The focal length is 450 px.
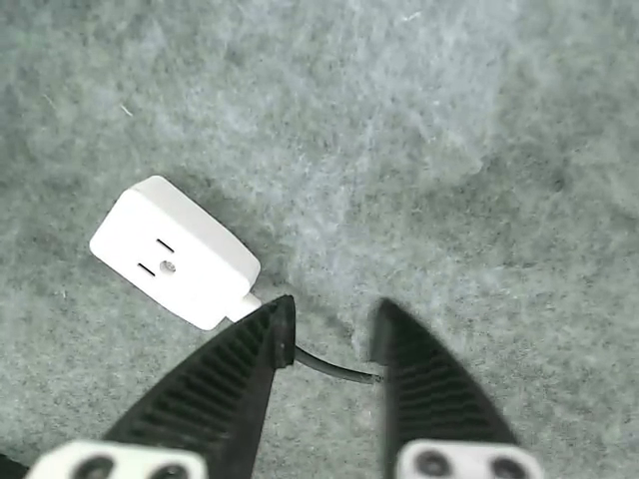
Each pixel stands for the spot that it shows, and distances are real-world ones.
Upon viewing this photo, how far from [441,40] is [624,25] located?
54mm

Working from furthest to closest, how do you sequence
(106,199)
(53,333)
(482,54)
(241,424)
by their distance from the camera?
(53,333) → (106,199) → (482,54) → (241,424)

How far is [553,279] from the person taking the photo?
0.170 m

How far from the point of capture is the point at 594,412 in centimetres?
19.8

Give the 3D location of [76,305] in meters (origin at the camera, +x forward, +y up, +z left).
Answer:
(0.177, -0.026, 0.099)

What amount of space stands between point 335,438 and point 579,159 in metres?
0.153

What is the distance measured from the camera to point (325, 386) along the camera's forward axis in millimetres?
194

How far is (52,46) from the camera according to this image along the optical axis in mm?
137

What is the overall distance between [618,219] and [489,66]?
0.073 m

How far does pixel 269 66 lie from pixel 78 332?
0.131 metres

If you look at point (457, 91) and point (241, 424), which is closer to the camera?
point (241, 424)

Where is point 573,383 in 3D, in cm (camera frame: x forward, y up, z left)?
(19.1, -6.1, -10.3)

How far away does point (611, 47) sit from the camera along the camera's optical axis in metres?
0.136

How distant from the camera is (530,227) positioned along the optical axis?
0.161m

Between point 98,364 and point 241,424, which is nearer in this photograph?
point 241,424

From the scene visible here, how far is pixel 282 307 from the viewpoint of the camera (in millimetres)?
125

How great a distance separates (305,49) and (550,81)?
7.6cm

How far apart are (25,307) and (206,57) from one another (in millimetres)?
123

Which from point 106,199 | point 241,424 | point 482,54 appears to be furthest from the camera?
point 106,199

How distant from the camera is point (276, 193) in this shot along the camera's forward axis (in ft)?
0.513

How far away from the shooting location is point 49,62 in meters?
0.139

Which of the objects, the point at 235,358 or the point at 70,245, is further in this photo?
the point at 70,245

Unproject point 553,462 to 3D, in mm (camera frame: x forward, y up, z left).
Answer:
(212, -104, -105)
